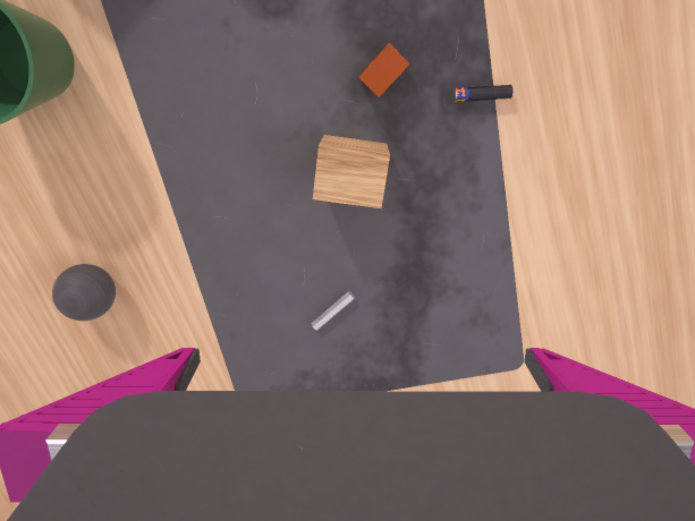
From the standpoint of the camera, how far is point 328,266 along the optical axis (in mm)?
474

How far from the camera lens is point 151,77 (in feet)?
1.379

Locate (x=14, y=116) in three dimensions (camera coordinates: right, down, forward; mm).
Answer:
(-228, -99, 357)

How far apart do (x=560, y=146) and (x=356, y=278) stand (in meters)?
0.205

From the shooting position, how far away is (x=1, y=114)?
0.376 meters

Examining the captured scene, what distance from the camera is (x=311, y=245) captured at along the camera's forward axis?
1.532 ft

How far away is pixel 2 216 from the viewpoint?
1.530 ft

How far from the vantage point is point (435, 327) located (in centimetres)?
49.3

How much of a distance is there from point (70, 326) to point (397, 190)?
0.339 m

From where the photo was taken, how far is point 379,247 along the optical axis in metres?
0.466

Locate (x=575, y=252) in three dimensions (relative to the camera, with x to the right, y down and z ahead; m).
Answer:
(0.202, -0.007, 0.464)

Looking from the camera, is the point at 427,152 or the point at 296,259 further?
the point at 296,259

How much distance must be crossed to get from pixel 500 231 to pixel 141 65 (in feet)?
1.079

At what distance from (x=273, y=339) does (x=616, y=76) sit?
369 millimetres

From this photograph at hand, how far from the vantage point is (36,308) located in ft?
1.635

